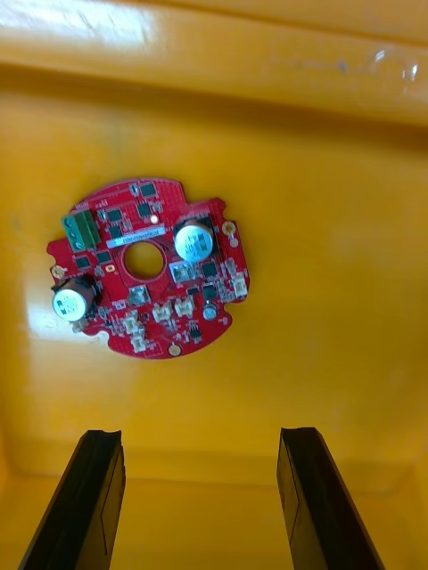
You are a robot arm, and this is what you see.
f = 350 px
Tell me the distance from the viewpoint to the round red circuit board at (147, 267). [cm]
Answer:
16.9 centimeters
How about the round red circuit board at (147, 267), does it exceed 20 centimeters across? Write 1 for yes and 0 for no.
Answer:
0
